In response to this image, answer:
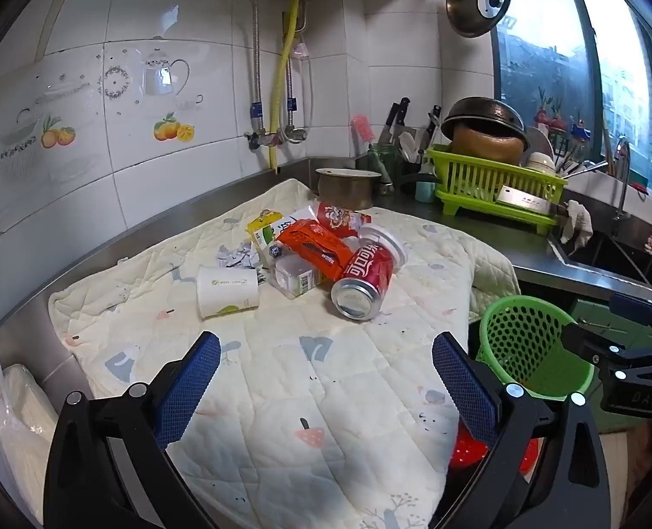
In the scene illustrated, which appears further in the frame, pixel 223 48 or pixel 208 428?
pixel 223 48

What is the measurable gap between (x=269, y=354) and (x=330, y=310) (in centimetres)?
10.6

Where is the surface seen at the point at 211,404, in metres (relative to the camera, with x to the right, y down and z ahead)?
(-0.118, 0.146, 0.228)

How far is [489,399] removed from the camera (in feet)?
0.20

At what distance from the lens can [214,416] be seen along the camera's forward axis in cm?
21.5

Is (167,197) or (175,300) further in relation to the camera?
(167,197)

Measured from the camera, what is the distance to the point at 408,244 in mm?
515

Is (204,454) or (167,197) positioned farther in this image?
(167,197)

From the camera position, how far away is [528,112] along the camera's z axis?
654 mm

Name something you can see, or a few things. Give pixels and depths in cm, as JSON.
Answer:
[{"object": "dented red soda can", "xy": [364, 283], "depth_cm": 30.7}, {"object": "white paper cup", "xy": [226, 291], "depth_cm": 32.6}, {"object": "orange wrapper", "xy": [313, 247], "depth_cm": 35.9}, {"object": "quilted white cloth", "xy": [280, 389], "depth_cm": 24.9}]

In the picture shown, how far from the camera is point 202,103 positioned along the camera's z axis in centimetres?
43.7

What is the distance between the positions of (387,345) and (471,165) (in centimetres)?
53.9

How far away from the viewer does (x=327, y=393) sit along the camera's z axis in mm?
245

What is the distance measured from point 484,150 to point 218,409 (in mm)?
746

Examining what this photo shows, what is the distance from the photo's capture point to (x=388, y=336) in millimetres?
309

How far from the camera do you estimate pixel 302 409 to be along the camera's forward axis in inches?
9.04

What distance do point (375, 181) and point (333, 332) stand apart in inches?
19.02

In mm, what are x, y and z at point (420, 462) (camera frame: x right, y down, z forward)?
(82, 173, 171)
